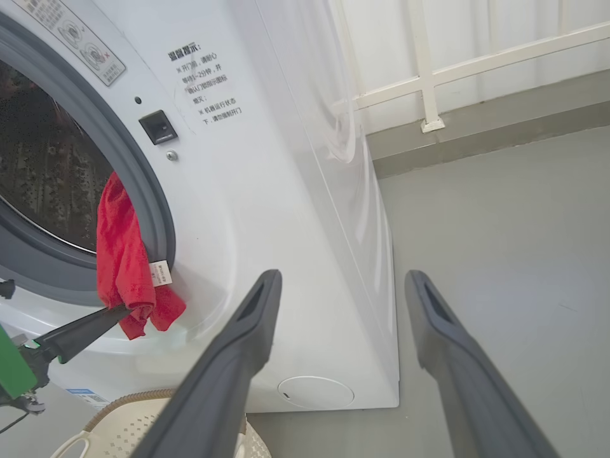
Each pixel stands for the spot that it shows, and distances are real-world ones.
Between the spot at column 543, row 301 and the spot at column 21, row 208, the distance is 73.3 centimeters.
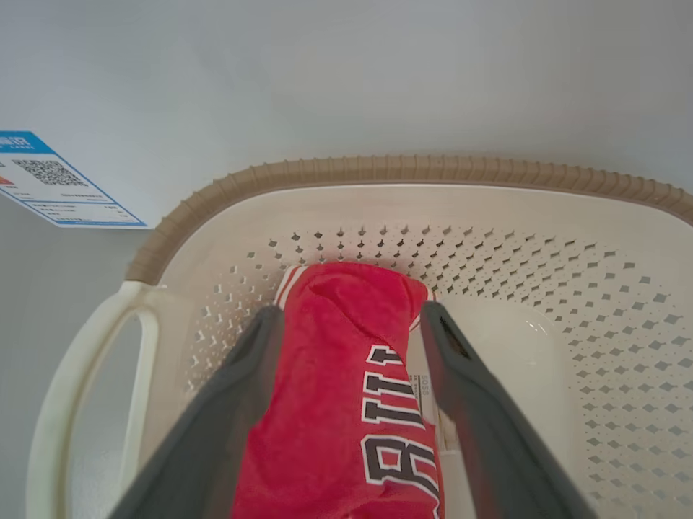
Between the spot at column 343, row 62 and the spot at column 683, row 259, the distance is 16.5 centimeters.
